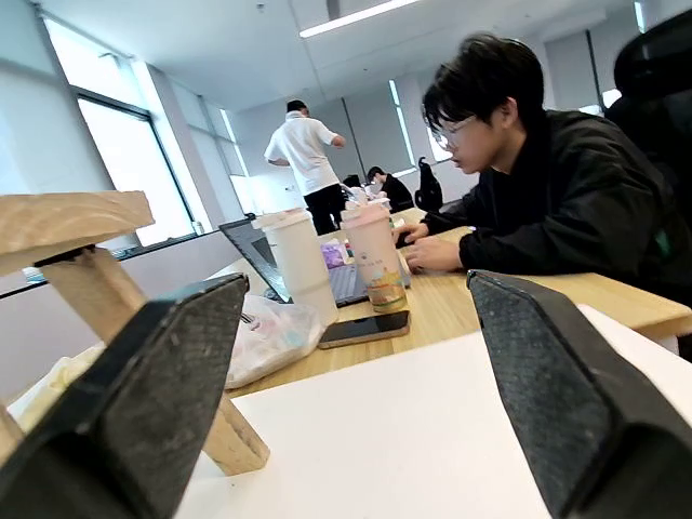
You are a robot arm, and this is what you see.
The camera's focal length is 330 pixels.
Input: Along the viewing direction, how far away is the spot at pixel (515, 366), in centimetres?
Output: About 8 cm from the camera.
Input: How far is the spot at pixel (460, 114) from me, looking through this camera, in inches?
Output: Roughly 27 in.
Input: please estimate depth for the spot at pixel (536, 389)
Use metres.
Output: It's roughly 0.07 m from the lens.
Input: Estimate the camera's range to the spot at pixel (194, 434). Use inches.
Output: Roughly 3 in.
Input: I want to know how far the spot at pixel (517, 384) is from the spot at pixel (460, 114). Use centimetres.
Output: Close to 73 cm.
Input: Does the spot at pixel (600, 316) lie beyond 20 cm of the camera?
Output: yes
